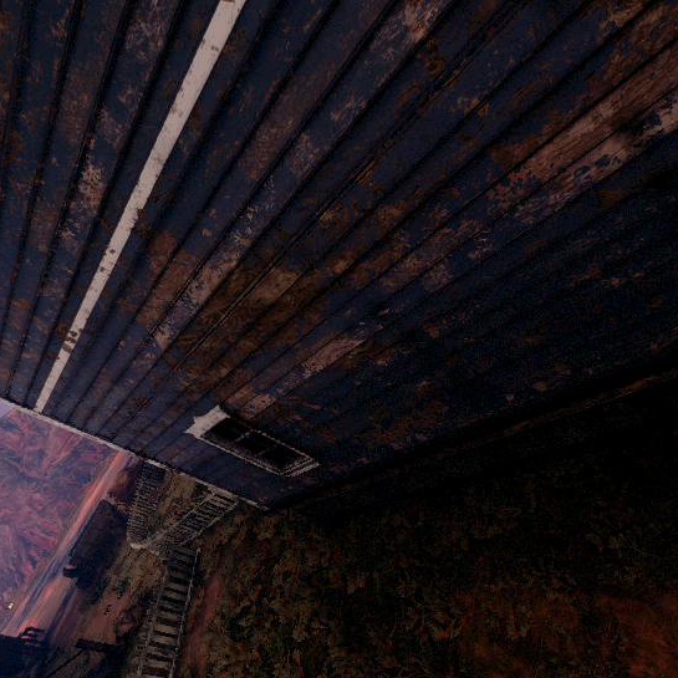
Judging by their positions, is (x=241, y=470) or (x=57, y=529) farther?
(x=57, y=529)

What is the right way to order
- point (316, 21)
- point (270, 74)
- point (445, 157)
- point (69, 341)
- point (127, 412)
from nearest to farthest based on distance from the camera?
1. point (316, 21)
2. point (270, 74)
3. point (445, 157)
4. point (69, 341)
5. point (127, 412)

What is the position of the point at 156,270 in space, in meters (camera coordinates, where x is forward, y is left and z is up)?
(3.49, 1.55, 0.57)

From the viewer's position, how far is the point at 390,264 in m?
3.06

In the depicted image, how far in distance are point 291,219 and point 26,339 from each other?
11.8 feet

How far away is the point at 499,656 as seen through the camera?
420 centimetres

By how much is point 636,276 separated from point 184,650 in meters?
11.5

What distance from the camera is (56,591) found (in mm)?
25443

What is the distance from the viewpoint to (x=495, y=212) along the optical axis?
2.64m

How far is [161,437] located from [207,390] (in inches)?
68.5

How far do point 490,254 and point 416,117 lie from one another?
3.51 ft

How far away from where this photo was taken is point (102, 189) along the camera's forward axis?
3.01 m

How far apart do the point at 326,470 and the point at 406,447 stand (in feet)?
4.85

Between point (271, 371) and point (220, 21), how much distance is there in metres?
2.90

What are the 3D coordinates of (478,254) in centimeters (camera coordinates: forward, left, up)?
(289, -102, 61)

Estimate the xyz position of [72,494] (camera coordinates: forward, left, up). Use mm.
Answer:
(41370, 27276, -16136)

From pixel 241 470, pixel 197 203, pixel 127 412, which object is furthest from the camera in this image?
pixel 241 470

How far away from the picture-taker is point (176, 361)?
4430mm

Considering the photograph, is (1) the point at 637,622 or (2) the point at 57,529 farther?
(2) the point at 57,529

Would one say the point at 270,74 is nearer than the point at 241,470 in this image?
Yes

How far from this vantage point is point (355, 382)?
419cm

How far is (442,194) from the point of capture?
104 inches

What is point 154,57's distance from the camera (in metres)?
2.35
